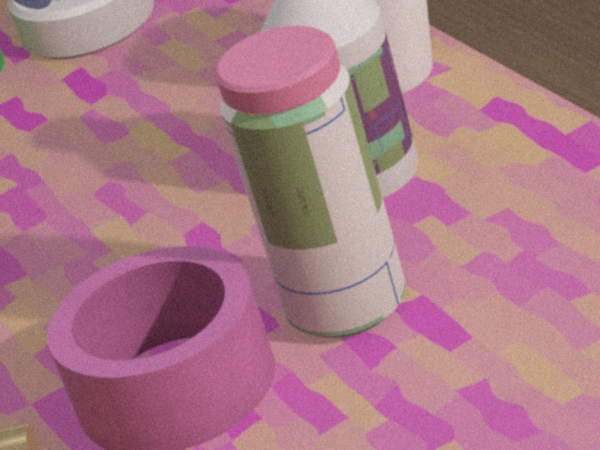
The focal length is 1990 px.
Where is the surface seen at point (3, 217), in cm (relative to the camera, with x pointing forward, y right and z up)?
(114.4, -17.1, 0.5)

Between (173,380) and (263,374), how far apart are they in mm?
55

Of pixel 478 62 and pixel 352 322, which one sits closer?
pixel 352 322

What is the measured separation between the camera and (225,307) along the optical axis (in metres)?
0.929

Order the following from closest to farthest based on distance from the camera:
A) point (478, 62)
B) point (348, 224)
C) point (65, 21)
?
point (348, 224) < point (478, 62) < point (65, 21)

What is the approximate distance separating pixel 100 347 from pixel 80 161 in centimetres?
22.2

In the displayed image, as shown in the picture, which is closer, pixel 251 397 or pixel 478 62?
pixel 251 397

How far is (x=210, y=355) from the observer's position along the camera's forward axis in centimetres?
90.9

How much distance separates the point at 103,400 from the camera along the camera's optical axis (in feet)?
3.010

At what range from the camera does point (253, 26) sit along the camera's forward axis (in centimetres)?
126.1

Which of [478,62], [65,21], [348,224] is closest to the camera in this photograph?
[348,224]

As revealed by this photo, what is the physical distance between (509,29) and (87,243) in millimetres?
1804

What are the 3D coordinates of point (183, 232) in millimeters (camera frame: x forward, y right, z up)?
(1082, -63, -4)

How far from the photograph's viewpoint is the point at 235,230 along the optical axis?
3.514 feet

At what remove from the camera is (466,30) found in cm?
285.8

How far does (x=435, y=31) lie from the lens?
1.197m

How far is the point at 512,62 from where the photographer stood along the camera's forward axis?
275.2cm

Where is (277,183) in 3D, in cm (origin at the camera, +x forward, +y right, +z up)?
(91.4, -1.1, 1.9)

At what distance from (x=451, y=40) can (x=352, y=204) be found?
0.928ft

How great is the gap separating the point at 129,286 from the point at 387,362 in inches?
5.31

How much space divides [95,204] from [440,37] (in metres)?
0.232

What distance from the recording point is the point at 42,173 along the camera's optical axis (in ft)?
3.850

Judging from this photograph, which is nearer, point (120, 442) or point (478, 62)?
point (120, 442)
